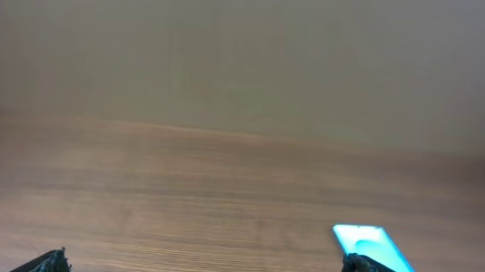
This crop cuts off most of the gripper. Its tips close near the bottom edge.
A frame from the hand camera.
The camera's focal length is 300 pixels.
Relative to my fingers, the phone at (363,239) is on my right.
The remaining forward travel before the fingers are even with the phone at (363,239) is 22.0 centimeters.
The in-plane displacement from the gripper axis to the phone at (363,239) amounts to 19.2 centimeters right and 17.6 centimeters down.
